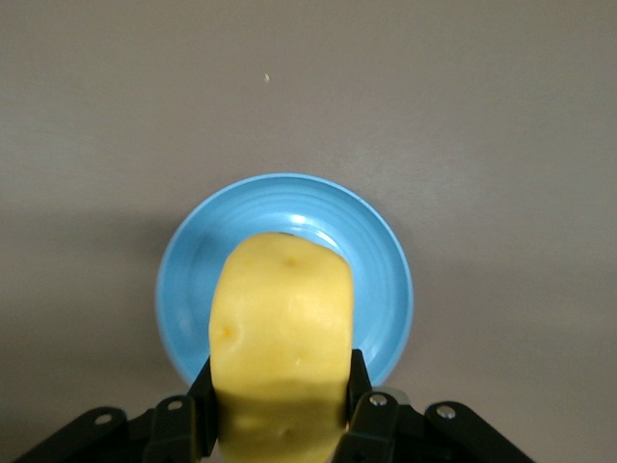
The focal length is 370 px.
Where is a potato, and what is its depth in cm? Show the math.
Pixel: (279, 318)
Edge pixels: (210, 347), (351, 347)
Apparent size = 351 - 210 = 141 px
Real size ~ 5.0 cm
Distance = focal length * real size / apparent size = 370 * 5.0 / 141 = 13.1 cm
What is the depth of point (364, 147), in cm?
30.4
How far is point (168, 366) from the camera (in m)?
0.312
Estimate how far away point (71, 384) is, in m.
0.311
